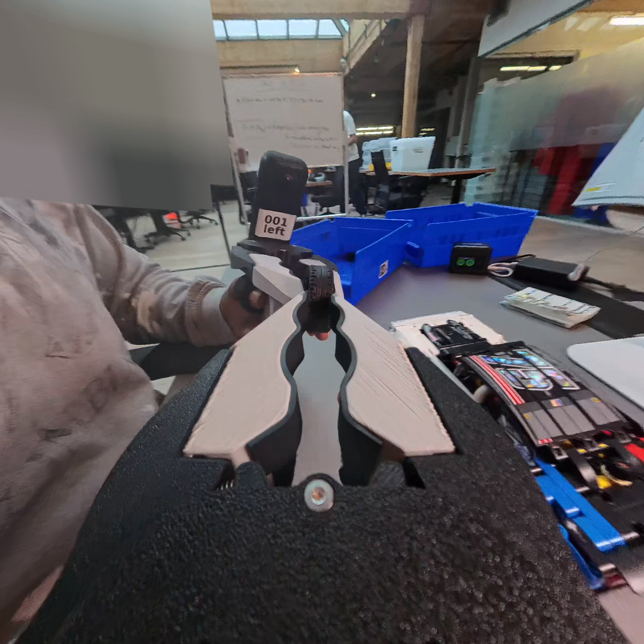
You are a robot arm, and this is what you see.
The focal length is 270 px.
Q1. Give me the range from the camera to the point at 16,446. (Unit: meters)
A1. Maybe 0.158 meters.

Q2. Please report the distance between the lens and the point at 513,338. (Unit: meters)
A2. I'd estimate 0.372 meters.

Q3. For this image, determine the depth of the point at 539,246. (Unit: meters)
A3. 2.912 meters.

Q4. For this image, determine the depth of the point at 158,319. (Unit: meters)
A4. That's 0.368 meters.

